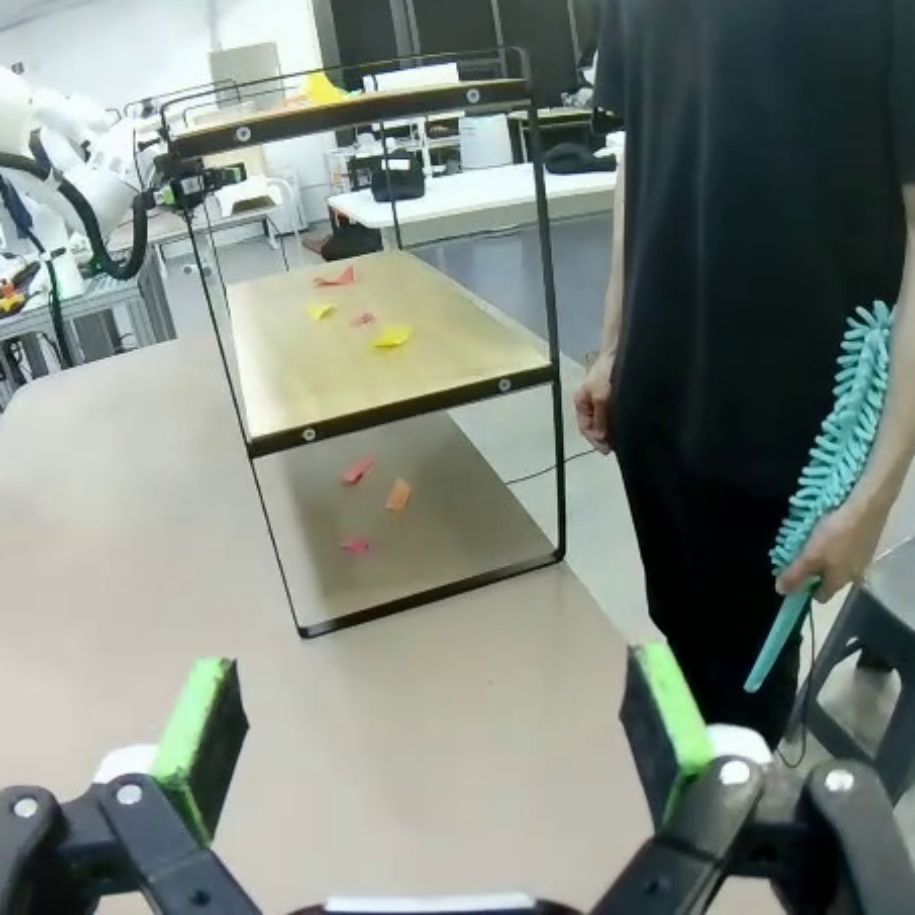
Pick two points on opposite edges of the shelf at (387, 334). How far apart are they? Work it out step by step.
Physical span ≈ 20.9 cm
Endpoints: (239, 372), (493, 308)
Apparent span = √((493 - 239)² + (372 - 308)²) = 262 px
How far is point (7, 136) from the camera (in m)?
0.906
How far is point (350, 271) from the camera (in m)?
0.744
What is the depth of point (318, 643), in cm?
50.5
